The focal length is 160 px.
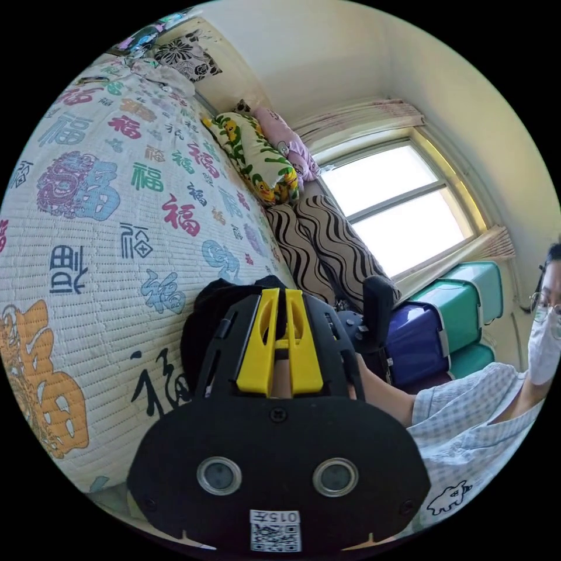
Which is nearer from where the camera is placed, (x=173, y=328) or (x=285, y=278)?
(x=173, y=328)

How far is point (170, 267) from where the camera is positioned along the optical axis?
32.6cm

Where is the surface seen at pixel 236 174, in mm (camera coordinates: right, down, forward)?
(-406, -948, 1183)

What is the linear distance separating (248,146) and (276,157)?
0.917ft

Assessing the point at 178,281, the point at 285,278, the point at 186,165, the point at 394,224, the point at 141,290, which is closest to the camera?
the point at 141,290

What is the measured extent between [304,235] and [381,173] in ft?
5.488

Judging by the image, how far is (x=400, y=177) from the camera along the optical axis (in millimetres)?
1669

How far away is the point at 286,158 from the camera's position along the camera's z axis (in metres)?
1.322

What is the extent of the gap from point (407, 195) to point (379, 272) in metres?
1.433

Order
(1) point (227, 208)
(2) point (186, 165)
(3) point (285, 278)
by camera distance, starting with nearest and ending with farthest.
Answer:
(2) point (186, 165) < (1) point (227, 208) < (3) point (285, 278)

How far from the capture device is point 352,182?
1.915 metres

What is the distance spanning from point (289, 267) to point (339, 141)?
1886mm

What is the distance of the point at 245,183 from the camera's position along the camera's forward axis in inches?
51.06

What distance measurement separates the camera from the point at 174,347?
264 mm

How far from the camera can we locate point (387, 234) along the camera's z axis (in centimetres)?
181.6

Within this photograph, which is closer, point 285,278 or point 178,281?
point 178,281

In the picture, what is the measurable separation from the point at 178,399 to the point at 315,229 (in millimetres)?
1498

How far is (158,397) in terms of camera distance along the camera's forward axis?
18.3 cm

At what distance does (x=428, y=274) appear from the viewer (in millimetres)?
1329

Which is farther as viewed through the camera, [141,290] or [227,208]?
[227,208]

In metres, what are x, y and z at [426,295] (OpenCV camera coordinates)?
(1.302, 0.095, 1.165)

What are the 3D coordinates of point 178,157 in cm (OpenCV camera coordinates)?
(-44.2, -53.4, 47.1)

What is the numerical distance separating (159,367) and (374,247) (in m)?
2.232
